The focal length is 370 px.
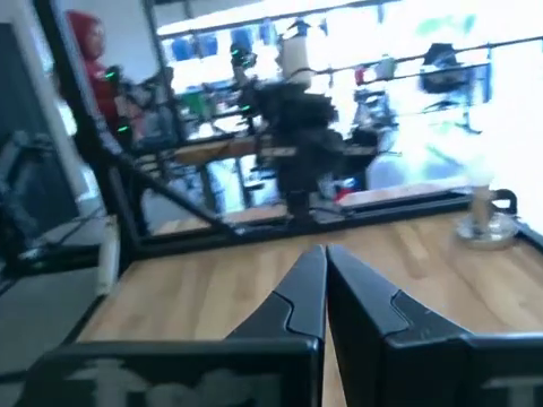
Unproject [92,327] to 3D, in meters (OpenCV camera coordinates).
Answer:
(-0.280, 0.194, 0.595)

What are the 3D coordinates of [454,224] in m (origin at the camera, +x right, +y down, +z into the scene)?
(0.350, 0.040, 0.681)

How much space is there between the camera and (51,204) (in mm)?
3437

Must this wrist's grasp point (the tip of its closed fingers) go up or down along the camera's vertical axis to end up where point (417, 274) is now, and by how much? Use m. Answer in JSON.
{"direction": "down", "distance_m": 0.092}

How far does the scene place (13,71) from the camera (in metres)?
3.10

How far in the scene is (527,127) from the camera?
3984mm

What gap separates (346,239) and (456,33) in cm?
447.3

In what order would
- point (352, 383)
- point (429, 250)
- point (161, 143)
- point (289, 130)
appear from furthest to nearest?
point (161, 143) > point (429, 250) > point (289, 130) > point (352, 383)

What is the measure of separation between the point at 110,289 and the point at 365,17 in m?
4.52

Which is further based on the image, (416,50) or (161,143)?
(416,50)

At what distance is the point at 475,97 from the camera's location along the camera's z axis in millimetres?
4308

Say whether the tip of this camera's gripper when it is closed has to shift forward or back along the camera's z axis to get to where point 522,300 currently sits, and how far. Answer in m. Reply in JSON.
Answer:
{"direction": "forward", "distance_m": 0.355}

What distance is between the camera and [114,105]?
1.78 m

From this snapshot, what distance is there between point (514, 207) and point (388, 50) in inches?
165.95

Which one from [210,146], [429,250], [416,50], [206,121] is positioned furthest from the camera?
[416,50]

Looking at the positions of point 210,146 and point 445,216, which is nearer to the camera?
point 445,216

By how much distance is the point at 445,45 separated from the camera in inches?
164.82

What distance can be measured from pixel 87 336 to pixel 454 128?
15.682 ft

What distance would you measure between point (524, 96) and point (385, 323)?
5.25 meters

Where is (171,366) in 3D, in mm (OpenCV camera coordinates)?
(-9, 15, 35)

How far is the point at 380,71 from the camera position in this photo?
4.41 metres

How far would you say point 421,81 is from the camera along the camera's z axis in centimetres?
438.2

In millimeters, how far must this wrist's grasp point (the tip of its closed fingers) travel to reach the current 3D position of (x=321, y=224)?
640

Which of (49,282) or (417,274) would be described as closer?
(417,274)

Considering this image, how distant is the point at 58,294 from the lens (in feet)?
7.91

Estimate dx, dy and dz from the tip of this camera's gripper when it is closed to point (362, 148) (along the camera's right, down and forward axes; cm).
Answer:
(12.2, -10.1, 44.5)

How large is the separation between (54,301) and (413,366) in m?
2.70
